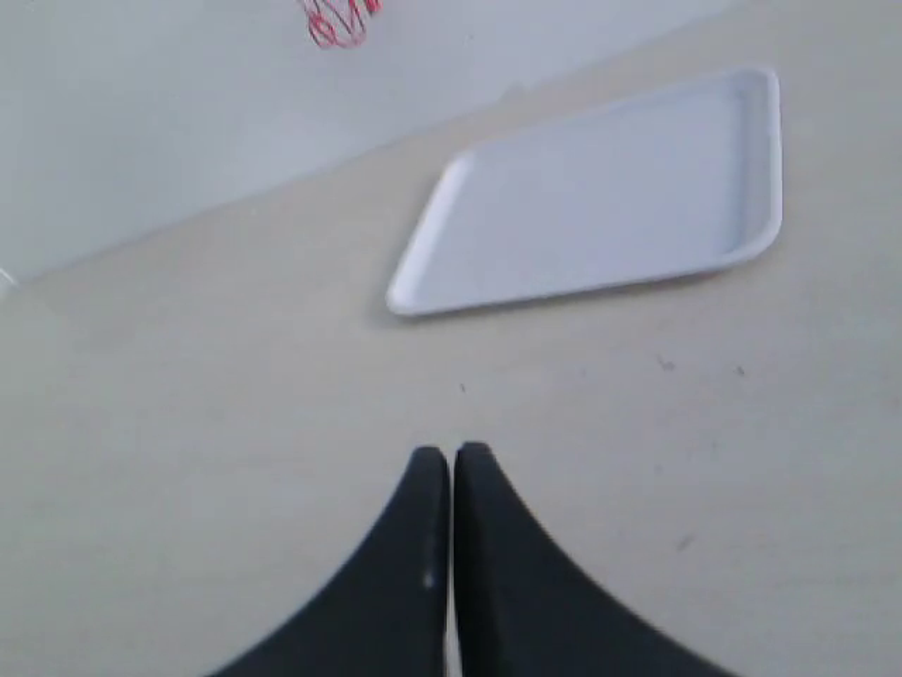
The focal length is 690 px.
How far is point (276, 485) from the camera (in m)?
0.433
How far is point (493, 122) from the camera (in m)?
0.653
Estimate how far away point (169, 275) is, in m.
0.773
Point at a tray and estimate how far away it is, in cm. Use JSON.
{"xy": [606, 198], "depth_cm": 47.9}
